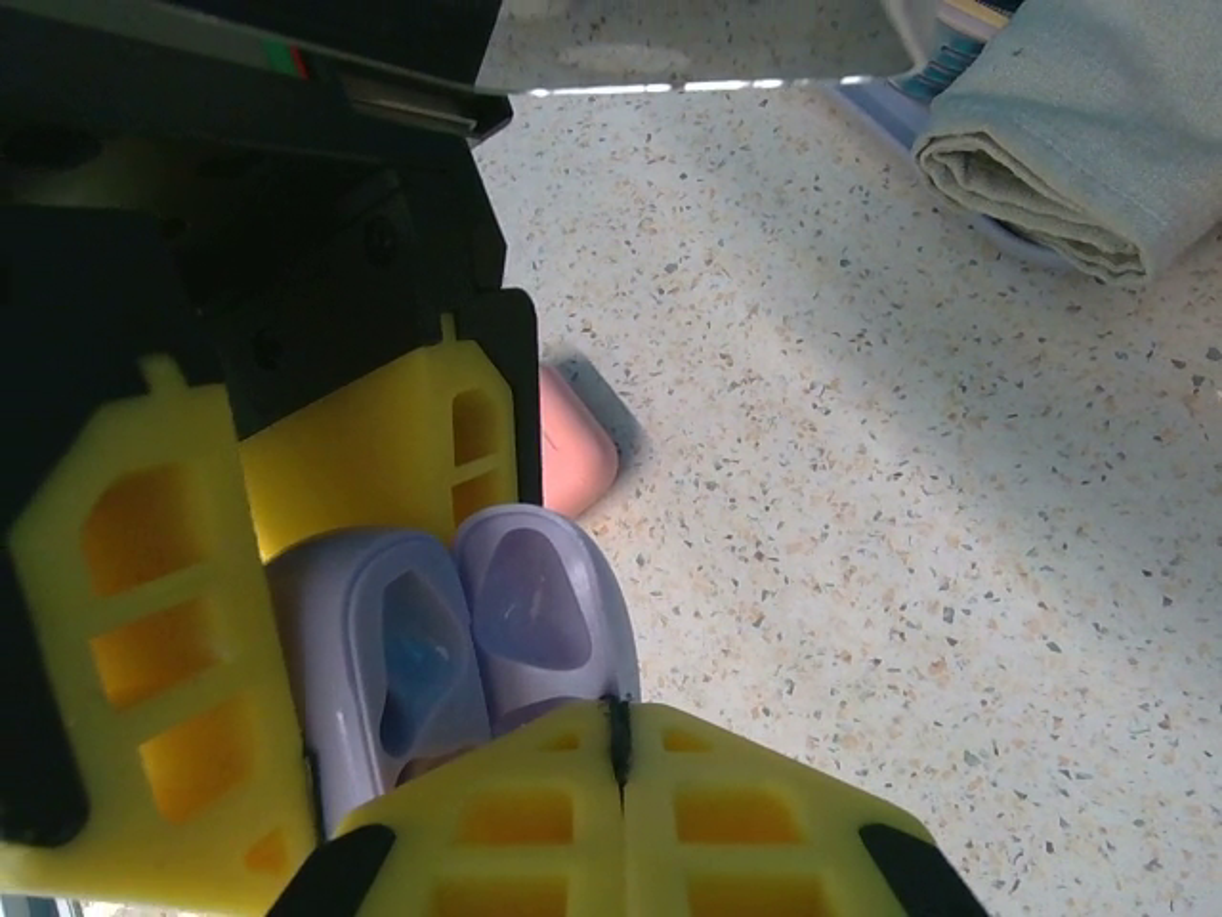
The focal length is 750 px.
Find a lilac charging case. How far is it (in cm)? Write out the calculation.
Pixel: (545, 600)
Opposite edges: (471, 626), (620, 593)
Span in pixels = sqrt((620 - 471)^2 + (626 - 593)^2) = 153 px
True span ≈ 2.0 cm
Distance = focal length * true span / span in pixels = 750 * 2.0 / 153 = 9.8 cm
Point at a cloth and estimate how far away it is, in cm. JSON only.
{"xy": [1079, 134], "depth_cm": 19.3}
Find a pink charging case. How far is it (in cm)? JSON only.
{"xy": [579, 449], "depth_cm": 25.5}
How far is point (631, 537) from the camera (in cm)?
26.1
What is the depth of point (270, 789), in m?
0.074
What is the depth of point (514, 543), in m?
0.098
